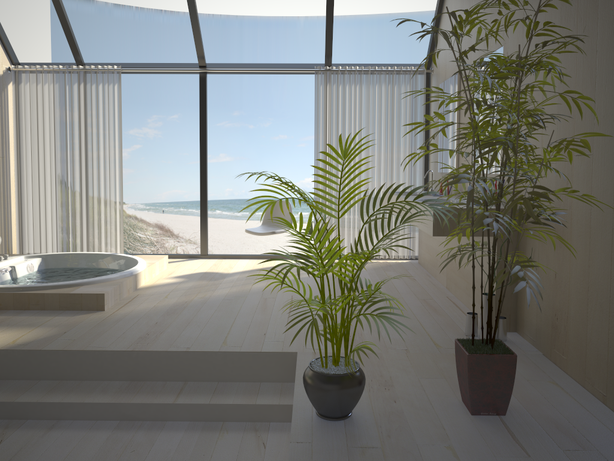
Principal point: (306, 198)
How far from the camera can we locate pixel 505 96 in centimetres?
213

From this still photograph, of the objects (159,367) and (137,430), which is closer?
(137,430)

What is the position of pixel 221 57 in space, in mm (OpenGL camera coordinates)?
(-2544, 4202, -15801)

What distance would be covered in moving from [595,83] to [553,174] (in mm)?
567

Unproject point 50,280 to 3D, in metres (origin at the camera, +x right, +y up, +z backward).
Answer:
(-2.27, -0.72, -4.68)

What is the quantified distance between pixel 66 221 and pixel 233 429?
13.4ft

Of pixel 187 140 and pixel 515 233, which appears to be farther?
pixel 187 140

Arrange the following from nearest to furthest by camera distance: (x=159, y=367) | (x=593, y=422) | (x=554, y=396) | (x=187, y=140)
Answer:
(x=593, y=422), (x=554, y=396), (x=159, y=367), (x=187, y=140)

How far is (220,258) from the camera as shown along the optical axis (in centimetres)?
592

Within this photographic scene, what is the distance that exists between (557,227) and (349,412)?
4.85ft

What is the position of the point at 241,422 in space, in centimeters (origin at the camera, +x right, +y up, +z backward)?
(-33, -113, -268)

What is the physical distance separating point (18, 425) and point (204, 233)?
338 centimetres

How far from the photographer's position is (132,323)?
11.4 feet

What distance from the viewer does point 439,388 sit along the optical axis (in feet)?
8.07

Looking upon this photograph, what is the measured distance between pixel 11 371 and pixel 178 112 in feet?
43.6

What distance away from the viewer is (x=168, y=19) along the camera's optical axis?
50.4 feet

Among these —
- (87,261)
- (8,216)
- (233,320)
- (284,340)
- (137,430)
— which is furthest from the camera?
(8,216)

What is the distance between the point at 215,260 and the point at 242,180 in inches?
409

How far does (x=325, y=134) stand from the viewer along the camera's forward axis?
573 centimetres

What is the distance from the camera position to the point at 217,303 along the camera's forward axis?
3.98 m

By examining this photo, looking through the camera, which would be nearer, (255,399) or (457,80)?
(255,399)

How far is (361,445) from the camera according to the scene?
1952mm

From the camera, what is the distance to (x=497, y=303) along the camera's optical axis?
330 centimetres
